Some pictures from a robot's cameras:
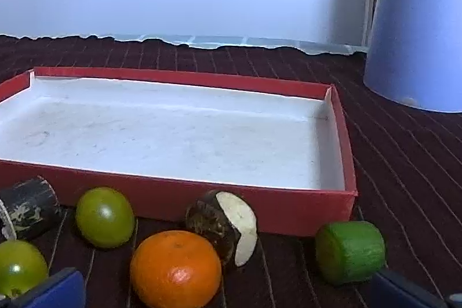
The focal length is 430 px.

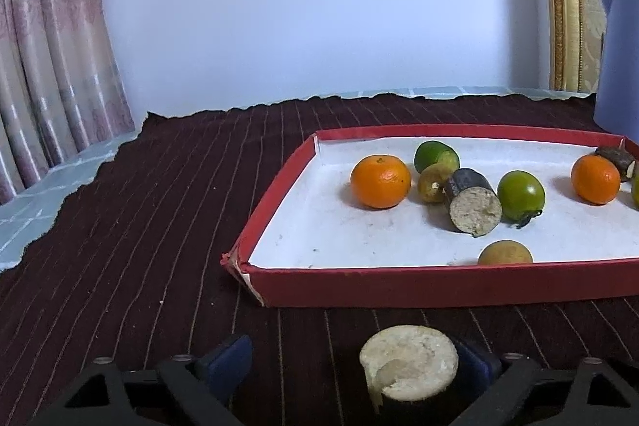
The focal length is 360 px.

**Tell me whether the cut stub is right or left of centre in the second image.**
right

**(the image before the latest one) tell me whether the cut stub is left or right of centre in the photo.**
left

